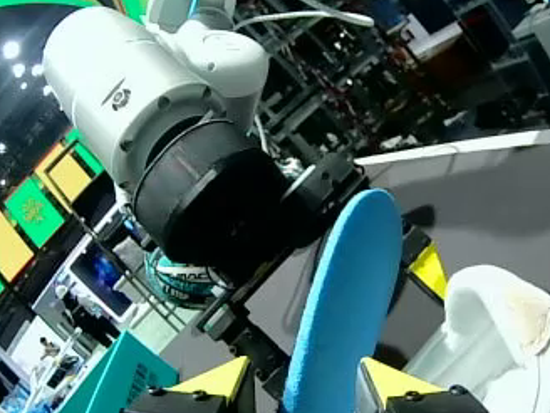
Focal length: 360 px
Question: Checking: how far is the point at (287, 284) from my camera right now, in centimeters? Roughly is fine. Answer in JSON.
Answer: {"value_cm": 59}

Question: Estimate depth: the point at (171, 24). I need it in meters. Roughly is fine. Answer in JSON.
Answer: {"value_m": 0.58}

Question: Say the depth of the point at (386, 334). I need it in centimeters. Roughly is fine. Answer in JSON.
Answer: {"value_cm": 30}

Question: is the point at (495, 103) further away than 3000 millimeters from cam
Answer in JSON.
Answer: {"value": false}

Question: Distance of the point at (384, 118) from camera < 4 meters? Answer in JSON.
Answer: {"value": true}

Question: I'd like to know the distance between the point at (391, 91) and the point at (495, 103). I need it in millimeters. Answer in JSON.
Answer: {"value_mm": 971}

